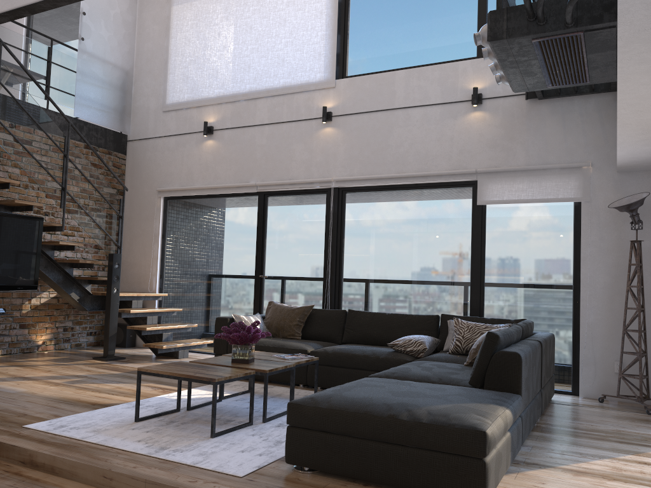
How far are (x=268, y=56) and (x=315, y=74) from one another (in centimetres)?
74

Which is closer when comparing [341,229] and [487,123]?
[487,123]

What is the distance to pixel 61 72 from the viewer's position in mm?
7157

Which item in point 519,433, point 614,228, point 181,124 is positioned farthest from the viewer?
point 181,124

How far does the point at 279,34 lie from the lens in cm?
690

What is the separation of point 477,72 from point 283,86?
2326mm

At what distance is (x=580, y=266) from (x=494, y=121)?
165 centimetres

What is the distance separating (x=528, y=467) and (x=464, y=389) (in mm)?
511

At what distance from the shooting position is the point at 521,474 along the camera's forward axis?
2.89m

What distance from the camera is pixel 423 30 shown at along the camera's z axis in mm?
6127

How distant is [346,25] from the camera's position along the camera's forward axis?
6.54 meters

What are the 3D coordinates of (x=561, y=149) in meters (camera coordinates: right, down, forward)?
(2.24, -0.98, 5.34)

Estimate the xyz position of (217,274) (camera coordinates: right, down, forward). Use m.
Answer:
(-1.37, 0.28, 7.18)

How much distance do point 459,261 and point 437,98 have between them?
1733 mm

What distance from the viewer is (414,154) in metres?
6.00

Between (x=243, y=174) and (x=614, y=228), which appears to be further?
(x=243, y=174)

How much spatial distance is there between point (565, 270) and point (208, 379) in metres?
3.60

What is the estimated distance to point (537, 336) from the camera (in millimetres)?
4530

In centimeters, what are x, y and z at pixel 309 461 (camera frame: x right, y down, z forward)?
(-8, 102, 276)

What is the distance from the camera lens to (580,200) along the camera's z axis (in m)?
5.22

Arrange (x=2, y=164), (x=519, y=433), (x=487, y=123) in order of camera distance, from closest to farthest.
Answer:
(x=519, y=433) → (x=487, y=123) → (x=2, y=164)

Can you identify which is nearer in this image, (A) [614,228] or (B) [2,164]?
(A) [614,228]

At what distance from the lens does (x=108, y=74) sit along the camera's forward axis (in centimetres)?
760
